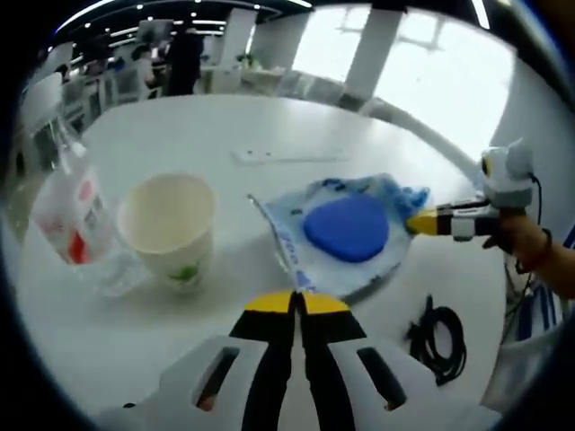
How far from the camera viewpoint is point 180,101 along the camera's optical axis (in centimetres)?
51.4

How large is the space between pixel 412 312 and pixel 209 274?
0.225m

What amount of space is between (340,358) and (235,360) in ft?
0.120

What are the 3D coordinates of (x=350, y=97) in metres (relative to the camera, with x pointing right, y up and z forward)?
(0.727, 1.483, 2.114)

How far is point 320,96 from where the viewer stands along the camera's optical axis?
2040 mm

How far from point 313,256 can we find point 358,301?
72 mm

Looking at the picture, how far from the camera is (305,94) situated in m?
1.996

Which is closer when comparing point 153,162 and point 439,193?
point 153,162

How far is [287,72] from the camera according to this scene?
6.540 ft

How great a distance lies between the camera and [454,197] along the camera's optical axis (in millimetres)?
529

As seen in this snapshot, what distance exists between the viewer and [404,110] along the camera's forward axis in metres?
1.927

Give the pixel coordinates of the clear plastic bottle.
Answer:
[72,212]

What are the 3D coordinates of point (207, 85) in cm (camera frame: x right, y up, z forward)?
(-129.0, 182.1, 213.0)

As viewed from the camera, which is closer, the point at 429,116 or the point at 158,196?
the point at 158,196

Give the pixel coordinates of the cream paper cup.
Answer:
[168, 224]

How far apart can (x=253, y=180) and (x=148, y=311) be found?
21.8cm

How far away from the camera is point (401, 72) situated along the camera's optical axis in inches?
69.50

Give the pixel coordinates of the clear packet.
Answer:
(286, 235)

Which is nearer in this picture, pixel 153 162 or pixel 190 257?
pixel 190 257

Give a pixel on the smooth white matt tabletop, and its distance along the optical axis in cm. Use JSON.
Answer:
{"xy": [297, 127], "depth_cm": 50.7}

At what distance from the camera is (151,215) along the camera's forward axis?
0.111 m
